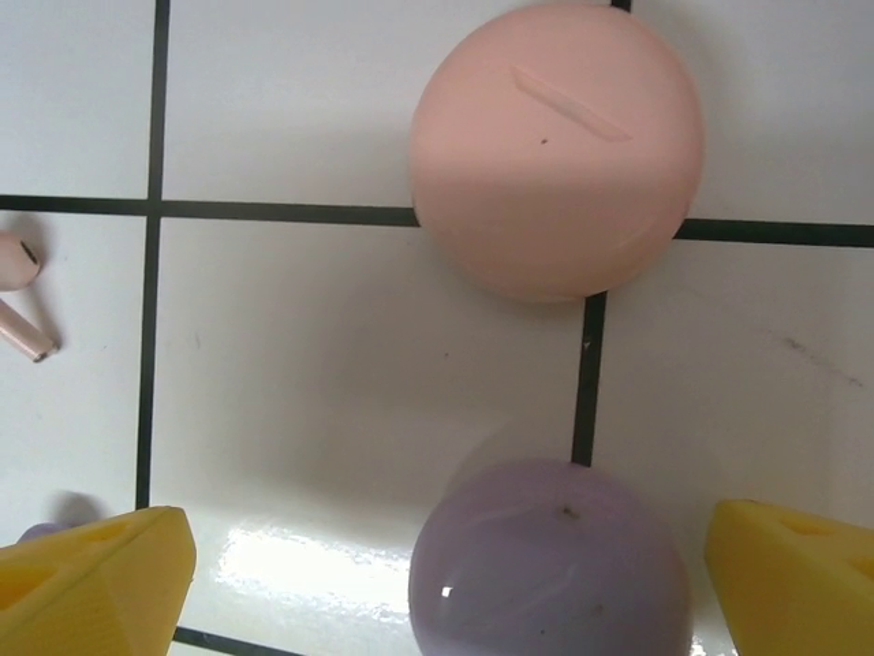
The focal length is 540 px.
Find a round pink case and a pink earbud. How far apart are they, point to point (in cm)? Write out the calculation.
Round pink case: pixel (556, 140), depth ≈ 8.5 cm
Pink earbud: pixel (22, 335), depth ≈ 12.7 cm
Offset in the image plane ≈ 12.1 cm
Depth offset = 12.7 − 8.5 = 4.2 cm
Distance = √(offset in the image plane² + depth offset²) = √(12.1² + 4.2²) = 12.8 cm
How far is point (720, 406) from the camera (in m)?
0.10
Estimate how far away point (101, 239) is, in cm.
12.7
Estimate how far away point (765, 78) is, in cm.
9.5
